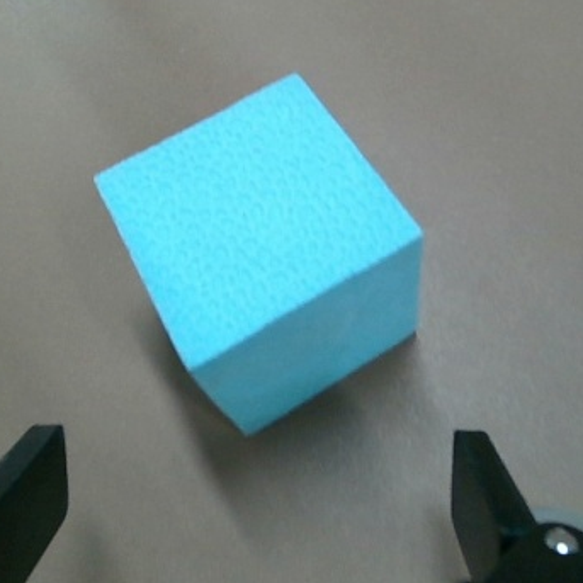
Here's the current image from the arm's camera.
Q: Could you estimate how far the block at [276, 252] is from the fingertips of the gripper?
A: 52 millimetres
